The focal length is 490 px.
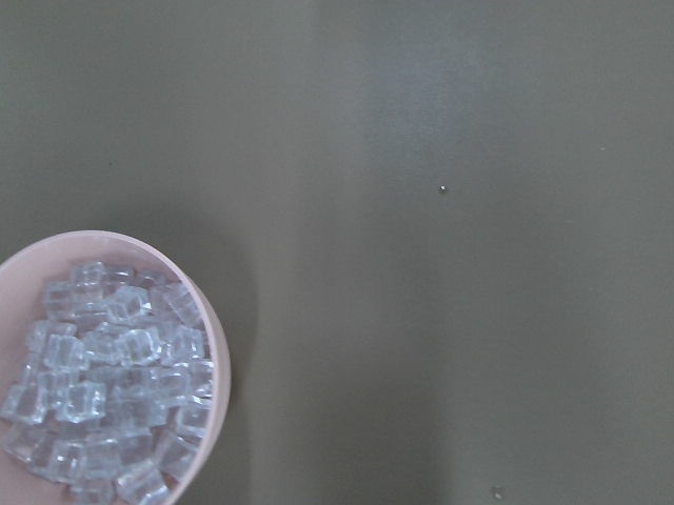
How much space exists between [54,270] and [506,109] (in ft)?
1.235

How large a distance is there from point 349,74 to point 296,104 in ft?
0.176

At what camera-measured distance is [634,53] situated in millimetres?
391

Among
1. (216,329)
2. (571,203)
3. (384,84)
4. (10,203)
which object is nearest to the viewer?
(216,329)

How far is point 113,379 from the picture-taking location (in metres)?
0.340

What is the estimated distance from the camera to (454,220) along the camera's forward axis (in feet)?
1.276

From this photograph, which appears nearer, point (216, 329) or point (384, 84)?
point (216, 329)

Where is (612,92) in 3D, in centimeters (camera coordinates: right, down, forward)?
(21.9, -12.7, 38.8)

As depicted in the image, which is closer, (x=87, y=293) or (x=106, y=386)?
(x=106, y=386)

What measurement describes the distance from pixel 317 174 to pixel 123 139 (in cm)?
19.3

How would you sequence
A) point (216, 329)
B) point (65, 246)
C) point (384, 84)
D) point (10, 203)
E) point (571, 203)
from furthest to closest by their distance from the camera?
1. point (10, 203)
2. point (384, 84)
3. point (571, 203)
4. point (65, 246)
5. point (216, 329)

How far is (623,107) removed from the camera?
0.383 m

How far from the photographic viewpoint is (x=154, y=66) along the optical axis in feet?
1.538

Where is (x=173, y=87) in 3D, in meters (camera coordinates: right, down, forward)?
(-0.156, -0.154, 0.460)

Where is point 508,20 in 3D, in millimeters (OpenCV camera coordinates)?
(145, -197, 416)

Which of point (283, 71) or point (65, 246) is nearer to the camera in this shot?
point (65, 246)

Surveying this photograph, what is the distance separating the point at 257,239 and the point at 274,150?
0.080 m

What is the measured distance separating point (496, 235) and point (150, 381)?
0.277m

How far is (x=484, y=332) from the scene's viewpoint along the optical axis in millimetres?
368

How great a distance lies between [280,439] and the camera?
14.88 inches

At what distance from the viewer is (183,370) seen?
0.337 meters

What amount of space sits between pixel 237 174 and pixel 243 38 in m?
0.135

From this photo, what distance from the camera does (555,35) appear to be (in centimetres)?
40.6
